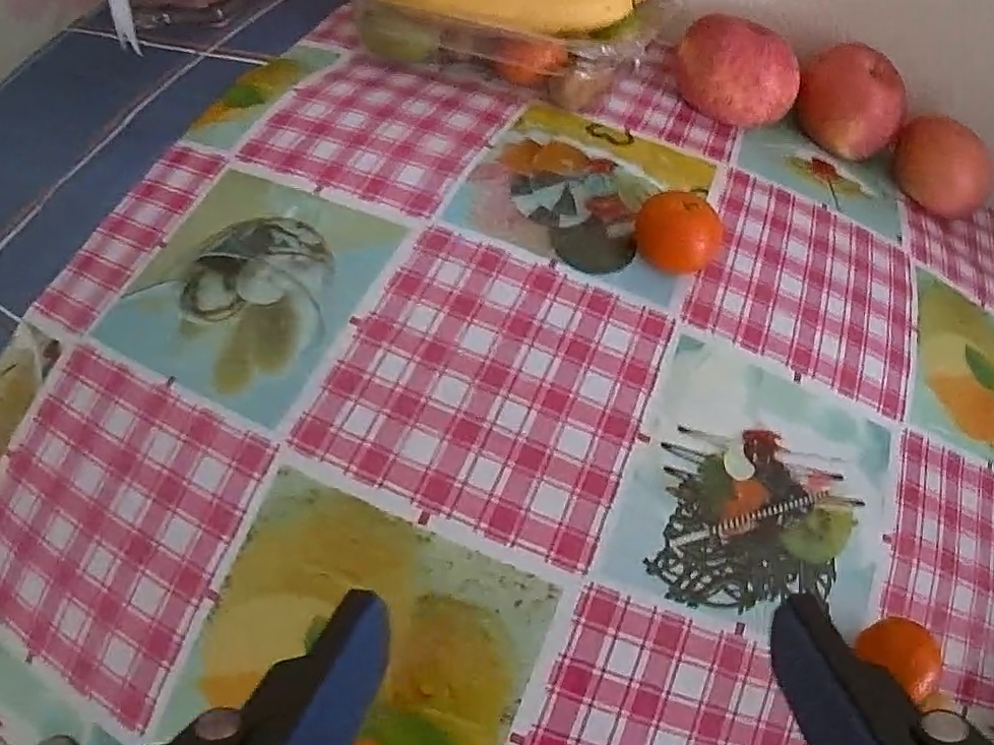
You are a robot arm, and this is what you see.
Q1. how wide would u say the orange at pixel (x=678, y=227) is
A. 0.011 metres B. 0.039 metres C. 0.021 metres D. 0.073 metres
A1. B.

